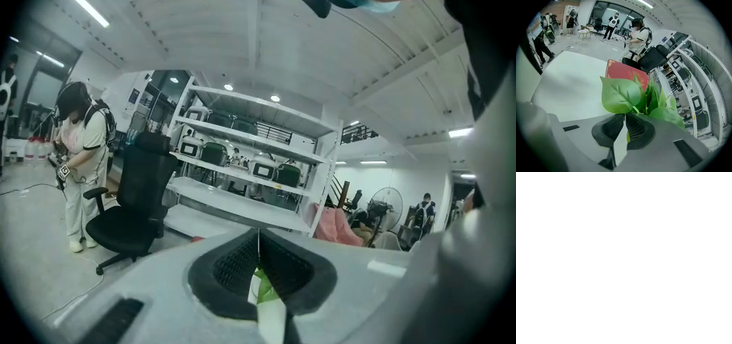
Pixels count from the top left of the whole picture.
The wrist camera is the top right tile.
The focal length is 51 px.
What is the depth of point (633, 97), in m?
0.10
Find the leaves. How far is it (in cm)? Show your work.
Pixel: (622, 94)
Edges: (601, 94), (641, 98)
Apparent size = √((641 − 601)² + (98 − 94)²) = 40 px
Physical size ≈ 7.8 cm
Distance = focal length × physical size ÷ apparent size = 51 × 7.8 ÷ 40 = 9.9 cm
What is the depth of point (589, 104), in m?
0.15
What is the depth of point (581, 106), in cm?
13.7
